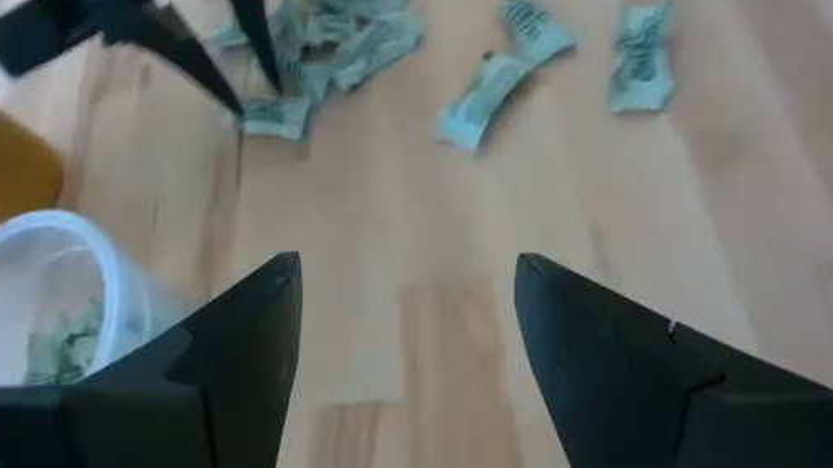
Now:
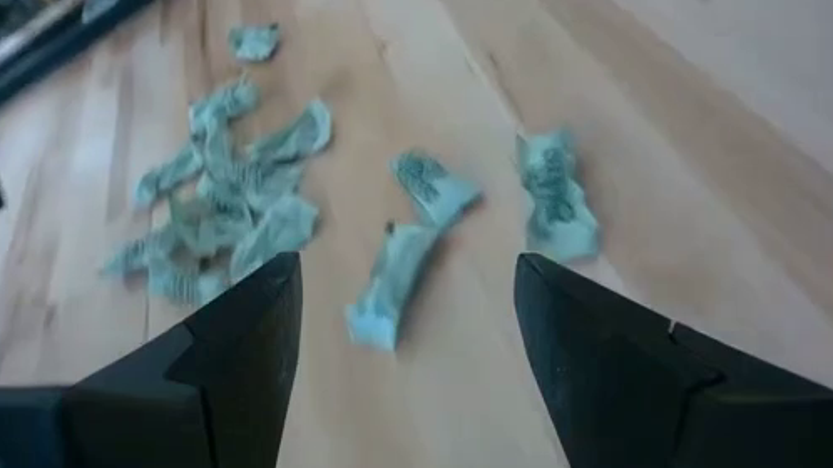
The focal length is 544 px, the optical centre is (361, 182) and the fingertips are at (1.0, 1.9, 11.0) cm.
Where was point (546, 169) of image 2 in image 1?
[644, 34]
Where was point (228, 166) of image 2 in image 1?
out of view
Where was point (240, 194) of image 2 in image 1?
[348, 0]
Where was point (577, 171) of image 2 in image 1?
[669, 41]
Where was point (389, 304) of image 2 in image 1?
[479, 115]
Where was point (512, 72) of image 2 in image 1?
out of view
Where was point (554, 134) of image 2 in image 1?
[656, 7]
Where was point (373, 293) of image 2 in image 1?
[466, 103]
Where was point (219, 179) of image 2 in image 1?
out of view
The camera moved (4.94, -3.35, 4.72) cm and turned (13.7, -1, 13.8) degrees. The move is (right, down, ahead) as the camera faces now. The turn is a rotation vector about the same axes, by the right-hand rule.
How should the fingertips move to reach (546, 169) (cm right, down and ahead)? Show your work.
Match in image 1: (644, 34)
Lens distortion: small
Corrected for the turn = (644, 34) rotated by (-13.7, 1, -13.8) degrees = (615, 105)
Shift in x = 615 - 546 = 69 px
Pixels from centre = 615 - 361 = 254 px
Depth = (focal length * move right - pixels from centre * move ahead) / shift = (544 * 4.94 - 254 * 4.72) / 69 = (2687.36 - 1198.88) / 69 = 1488.48 / 69 = 21.6 cm
Right of the camera = (x - centre x) * depth / focal length = (546 - 361) * 21.6 / 544 = 7.3 cm
Down from the camera = (y - centre y) * depth / focal length = (169 - 182) * 21.6 / 544 = -0.5 cm
Offset = (right, down, depth) - fingertips = (7.3, -0.5, 21.6) - (1.0, 1.9, 11.0) = (6.3, -2.4, 10.6) cm
Between the fingers? no
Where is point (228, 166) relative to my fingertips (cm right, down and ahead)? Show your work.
Match in image 1: out of view, so can't triangulate
Depth by eye ≈ 31.8 cm
Right of the camera = (x - centre x) * depth / focal length = (228 - 361) * 31.8 / 544 = -7.8 cm
Down from the camera = (y - centre y) * depth / focal length = (166 - 182) * 31.8 / 544 = -0.9 cm
Offset = (right, down, depth) - fingertips = (-7.8, -0.9, 31.8) - (1.0, 1.9, 11.0) = (-8.8, -2.8, 20.8) cm
Between the fingers? no
